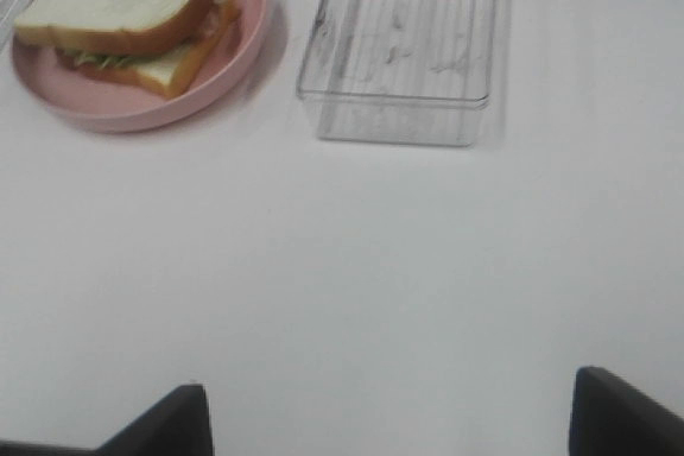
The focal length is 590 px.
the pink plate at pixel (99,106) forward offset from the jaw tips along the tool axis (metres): 0.38
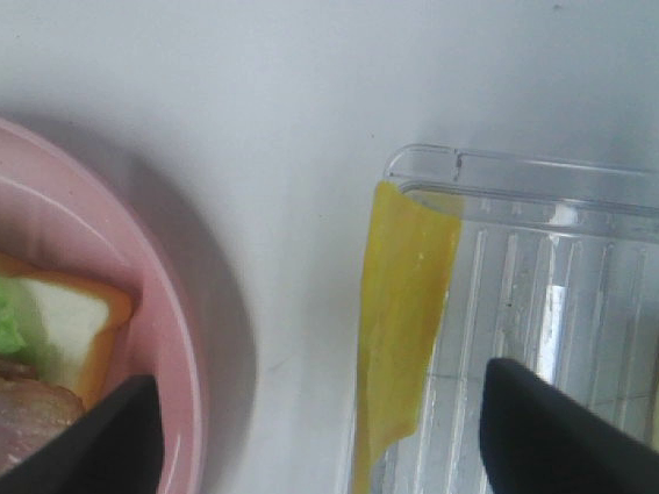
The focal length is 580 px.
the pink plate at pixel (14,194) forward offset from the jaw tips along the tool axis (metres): 0.11
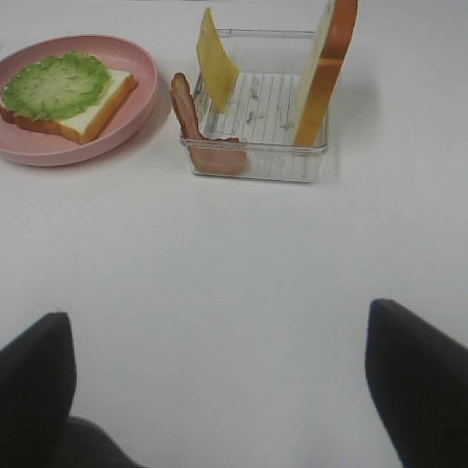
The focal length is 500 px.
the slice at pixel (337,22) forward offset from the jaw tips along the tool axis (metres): 0.33
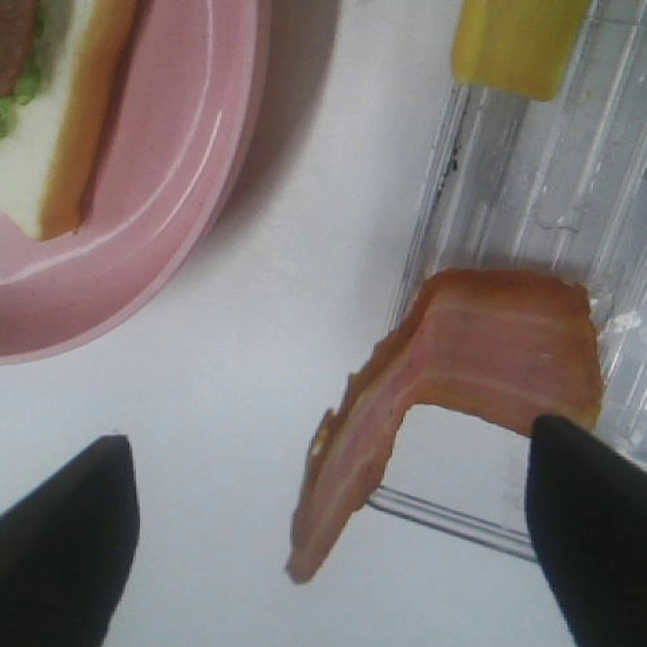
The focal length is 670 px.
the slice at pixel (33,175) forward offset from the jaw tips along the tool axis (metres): 0.09
